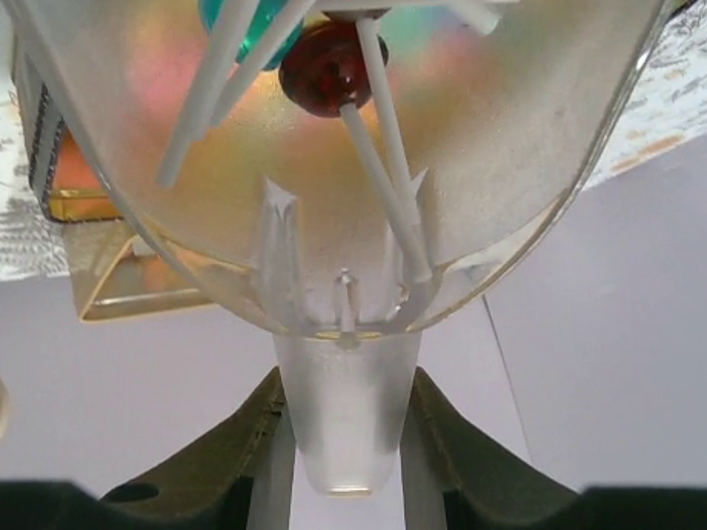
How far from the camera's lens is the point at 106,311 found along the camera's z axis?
393 mm

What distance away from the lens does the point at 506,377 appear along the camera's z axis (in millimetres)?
791

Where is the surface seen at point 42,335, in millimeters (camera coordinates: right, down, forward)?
(-254, 58, 487)

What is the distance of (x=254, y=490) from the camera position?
2.97 inches

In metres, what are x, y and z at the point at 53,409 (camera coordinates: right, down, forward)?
(-0.241, 0.116, 0.477)

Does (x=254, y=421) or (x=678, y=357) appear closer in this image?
(x=254, y=421)

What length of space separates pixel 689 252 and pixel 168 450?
0.542 metres

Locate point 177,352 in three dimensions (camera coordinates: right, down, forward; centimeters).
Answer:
(-16.0, 8.0, 54.7)

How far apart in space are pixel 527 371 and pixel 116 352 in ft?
1.633

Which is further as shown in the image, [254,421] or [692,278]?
[692,278]

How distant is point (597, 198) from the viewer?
684mm

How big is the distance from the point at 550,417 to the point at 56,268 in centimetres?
58.3

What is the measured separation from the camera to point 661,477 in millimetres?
640

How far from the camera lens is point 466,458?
8.5 centimetres

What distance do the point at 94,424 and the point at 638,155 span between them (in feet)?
1.772

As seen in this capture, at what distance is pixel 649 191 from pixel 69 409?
59.9cm

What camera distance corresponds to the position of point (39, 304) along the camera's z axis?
19.36 inches

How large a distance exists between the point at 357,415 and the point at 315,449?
0.014 m

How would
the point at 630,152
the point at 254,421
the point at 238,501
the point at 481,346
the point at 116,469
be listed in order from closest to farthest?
1. the point at 238,501
2. the point at 254,421
3. the point at 116,469
4. the point at 630,152
5. the point at 481,346

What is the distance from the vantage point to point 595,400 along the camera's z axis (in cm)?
69.6

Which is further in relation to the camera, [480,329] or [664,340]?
[480,329]

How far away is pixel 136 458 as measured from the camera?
1.643 ft

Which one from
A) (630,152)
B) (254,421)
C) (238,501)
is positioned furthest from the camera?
(630,152)
